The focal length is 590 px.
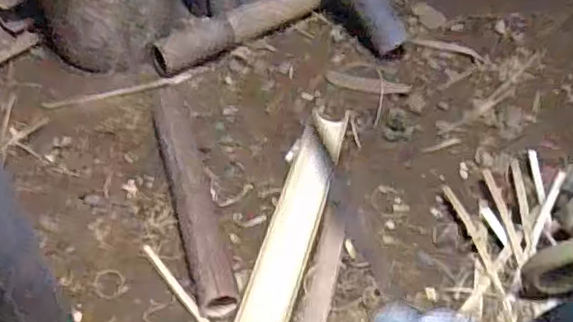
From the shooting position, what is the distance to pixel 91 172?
3.635 feet

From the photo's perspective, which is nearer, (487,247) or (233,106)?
(487,247)

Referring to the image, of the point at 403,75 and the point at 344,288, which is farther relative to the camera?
the point at 403,75

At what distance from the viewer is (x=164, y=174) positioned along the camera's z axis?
42.21 inches

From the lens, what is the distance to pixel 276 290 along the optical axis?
0.885 meters

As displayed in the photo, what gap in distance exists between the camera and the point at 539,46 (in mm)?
1347

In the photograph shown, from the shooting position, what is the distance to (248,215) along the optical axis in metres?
1.013

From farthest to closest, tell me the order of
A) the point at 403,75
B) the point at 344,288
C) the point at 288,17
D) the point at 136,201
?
1. the point at 288,17
2. the point at 403,75
3. the point at 136,201
4. the point at 344,288

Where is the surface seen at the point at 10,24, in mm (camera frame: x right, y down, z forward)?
(-639, -317, 1361)

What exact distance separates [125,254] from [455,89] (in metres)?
0.726

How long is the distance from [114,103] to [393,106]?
564mm

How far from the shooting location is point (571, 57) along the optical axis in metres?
1.321

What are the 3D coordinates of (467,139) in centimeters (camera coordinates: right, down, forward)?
(33.9, -4.1, 110.8)

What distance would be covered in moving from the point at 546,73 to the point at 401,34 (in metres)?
0.319

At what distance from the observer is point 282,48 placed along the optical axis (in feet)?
4.379

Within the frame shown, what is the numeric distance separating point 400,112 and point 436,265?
0.358 m

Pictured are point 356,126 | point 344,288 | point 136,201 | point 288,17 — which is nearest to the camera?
point 344,288

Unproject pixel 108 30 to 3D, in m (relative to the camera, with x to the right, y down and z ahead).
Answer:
(-0.363, -0.265, 1.198)

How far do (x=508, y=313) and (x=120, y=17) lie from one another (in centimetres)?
89.6

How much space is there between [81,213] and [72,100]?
0.999 ft

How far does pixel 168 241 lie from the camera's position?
975 millimetres

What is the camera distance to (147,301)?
2.919 feet
